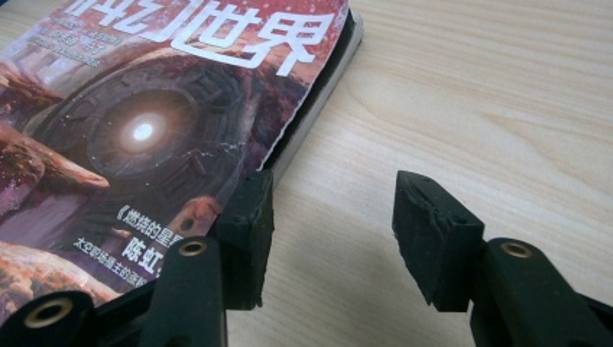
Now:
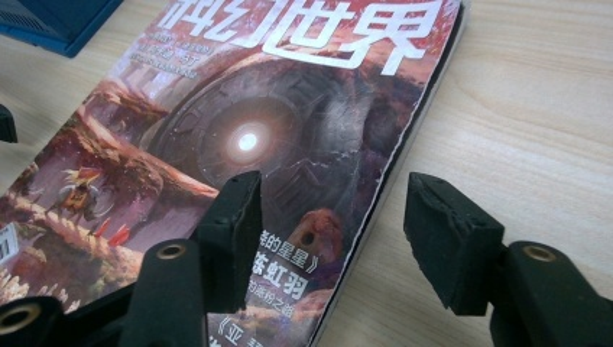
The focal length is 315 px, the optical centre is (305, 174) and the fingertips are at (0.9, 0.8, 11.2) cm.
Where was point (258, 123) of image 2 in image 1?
[156, 114]
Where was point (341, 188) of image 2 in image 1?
[225, 177]
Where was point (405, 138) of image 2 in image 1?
[289, 132]
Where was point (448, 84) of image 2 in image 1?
[341, 90]
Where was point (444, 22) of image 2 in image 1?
[333, 32]
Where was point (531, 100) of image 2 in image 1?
[407, 108]
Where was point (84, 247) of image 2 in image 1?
out of view
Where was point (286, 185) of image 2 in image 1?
[174, 174]
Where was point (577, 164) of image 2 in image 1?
[437, 163]
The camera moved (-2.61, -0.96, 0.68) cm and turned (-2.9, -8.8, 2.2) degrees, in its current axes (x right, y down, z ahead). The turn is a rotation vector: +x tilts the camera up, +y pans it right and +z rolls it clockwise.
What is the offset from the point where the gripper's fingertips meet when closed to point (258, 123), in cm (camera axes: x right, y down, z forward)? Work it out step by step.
Match in image 1: (156, 114)
Lens distortion: small
Without the rotation = (156, 114) rotated by (2.9, 8.8, -2.2) degrees = (208, 106)
Parallax in x = 208 - 258 = -50 px
Pixels from centre = 208 - 305 = -97 px
Depth = (focal length * move right - pixels from centre * move ahead) / parallax = (315 * (-2.61) - (-97) * 0.68) / (-50) = (-822.15 - (-65.96)) / (-50) = -756.19 / (-50) = 15.1 cm
Right of the camera = (x - centre x) * depth / focal length = (258 - 305) * 15.1 / 315 = -2.3 cm
Down from the camera = (y - centre y) * depth / focal length = (123 - 174) * 15.1 / 315 = -2.4 cm
Offset = (right, down, depth) - fingertips = (-2.3, -2.4, 15.1) - (0.9, 0.8, 11.2) = (-3.2, -3.2, 3.9) cm
Between the fingers? no
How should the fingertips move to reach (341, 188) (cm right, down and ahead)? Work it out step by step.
Match in image 1: (225, 177)
Lens distortion: small
Without the rotation = (225, 177) rotated by (2.9, 8.8, -2.2) degrees = (275, 163)
Parallax in x = 275 - 341 = -66 px
Pixels from centre = 275 - 305 = -30 px
Depth = (focal length * move right - pixels from centre * move ahead) / parallax = (315 * (-2.61) - (-30) * 0.68) / (-66) = (-822.15 - (-20.4)) / (-66) = -801.75 / (-66) = 12.1 cm
Right of the camera = (x - centre x) * depth / focal length = (341 - 305) * 12.1 / 315 = 1.4 cm
Down from the camera = (y - centre y) * depth / focal length = (188 - 174) * 12.1 / 315 = 0.5 cm
Offset = (right, down, depth) - fingertips = (1.4, 0.5, 12.1) - (0.9, 0.8, 11.2) = (0.5, -0.3, 0.9) cm
Between the fingers? maybe
